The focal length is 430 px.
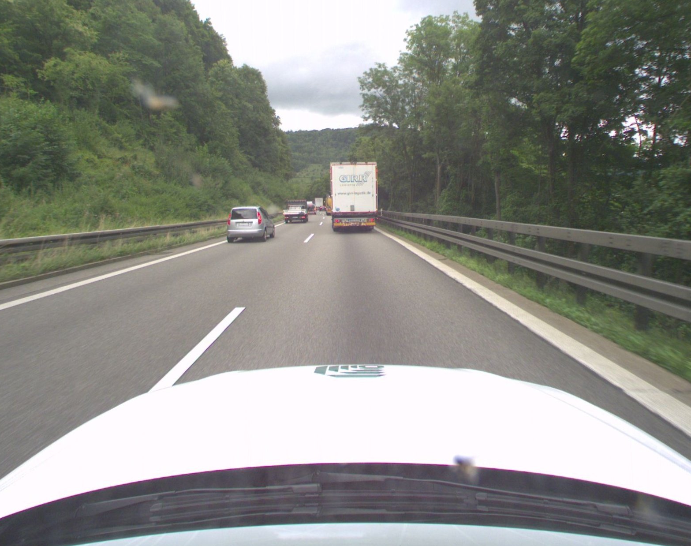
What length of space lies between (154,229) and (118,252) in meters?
3.65

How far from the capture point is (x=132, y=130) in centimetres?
4002

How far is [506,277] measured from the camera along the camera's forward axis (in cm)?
824

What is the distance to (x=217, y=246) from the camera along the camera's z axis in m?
16.8

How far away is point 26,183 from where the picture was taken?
23.2 meters

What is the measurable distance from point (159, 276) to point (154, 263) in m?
2.44

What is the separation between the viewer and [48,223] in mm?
17219

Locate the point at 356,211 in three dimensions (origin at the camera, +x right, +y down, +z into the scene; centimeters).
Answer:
(55, -325, 2261)

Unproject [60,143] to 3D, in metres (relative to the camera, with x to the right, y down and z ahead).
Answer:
(-17.54, -7.80, 25.27)

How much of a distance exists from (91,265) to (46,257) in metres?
1.32

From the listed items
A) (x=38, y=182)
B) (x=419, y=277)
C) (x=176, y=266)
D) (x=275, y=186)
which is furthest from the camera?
(x=275, y=186)

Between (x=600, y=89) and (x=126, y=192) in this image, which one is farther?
(x=126, y=192)

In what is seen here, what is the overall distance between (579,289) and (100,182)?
107 ft

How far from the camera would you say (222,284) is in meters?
8.39

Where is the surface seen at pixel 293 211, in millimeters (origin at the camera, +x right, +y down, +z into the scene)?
(-4823, -5623, 38695)

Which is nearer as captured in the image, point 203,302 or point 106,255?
point 203,302

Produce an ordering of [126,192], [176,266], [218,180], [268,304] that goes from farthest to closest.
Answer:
[218,180]
[126,192]
[176,266]
[268,304]

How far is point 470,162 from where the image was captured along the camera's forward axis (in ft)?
88.2

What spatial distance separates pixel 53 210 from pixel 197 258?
11818mm

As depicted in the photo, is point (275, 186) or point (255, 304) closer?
point (255, 304)

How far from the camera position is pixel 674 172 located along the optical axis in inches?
344

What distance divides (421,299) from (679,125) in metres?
7.20

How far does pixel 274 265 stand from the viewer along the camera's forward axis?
10965 millimetres
